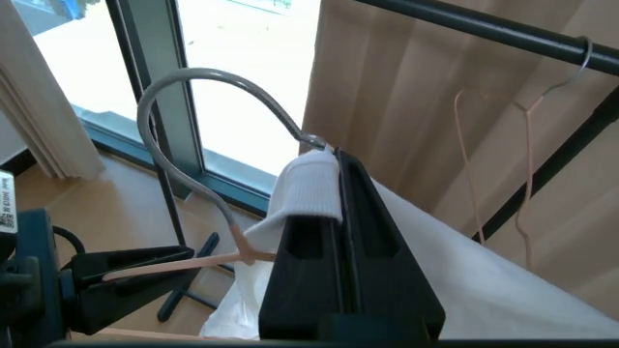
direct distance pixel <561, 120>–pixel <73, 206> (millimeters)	1778
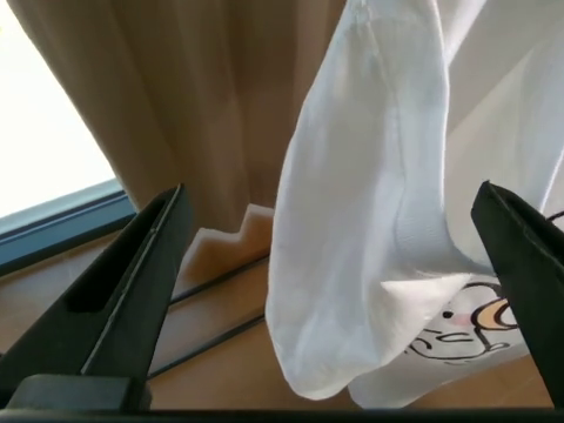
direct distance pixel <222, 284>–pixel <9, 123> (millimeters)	704
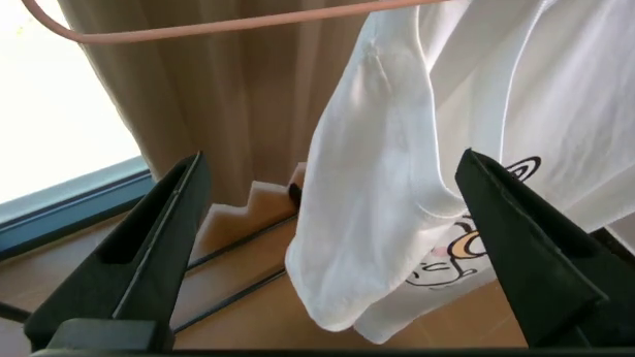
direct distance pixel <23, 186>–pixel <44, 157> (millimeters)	142
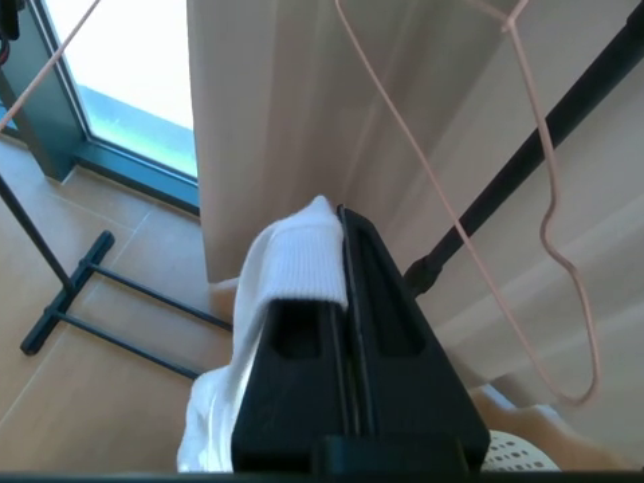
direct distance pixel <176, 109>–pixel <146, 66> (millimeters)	147
